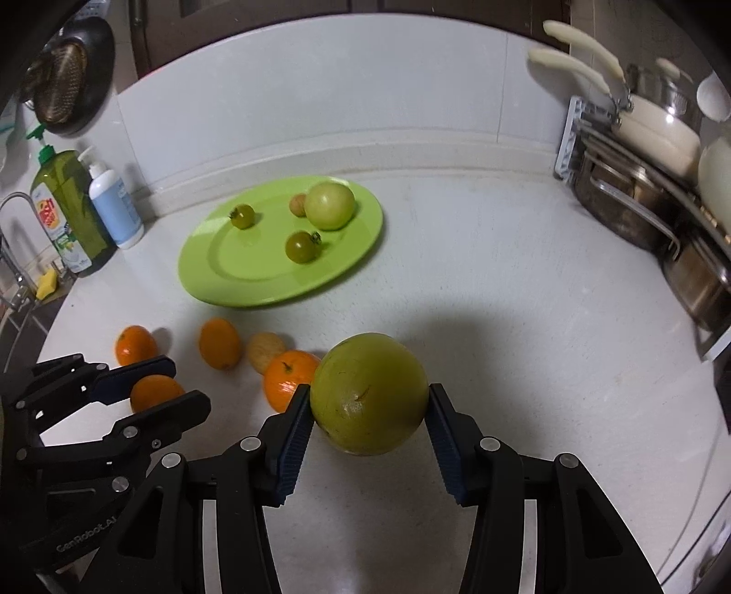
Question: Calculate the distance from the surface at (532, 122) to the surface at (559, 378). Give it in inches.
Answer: 16.5 inches

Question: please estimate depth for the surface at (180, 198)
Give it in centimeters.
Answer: 35.6 centimeters

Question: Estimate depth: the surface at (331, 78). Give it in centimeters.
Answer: 27.4 centimeters

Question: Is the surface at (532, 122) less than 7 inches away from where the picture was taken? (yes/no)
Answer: No

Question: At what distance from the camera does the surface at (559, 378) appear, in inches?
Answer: 6.6 inches

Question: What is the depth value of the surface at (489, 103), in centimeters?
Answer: 30.8 centimeters

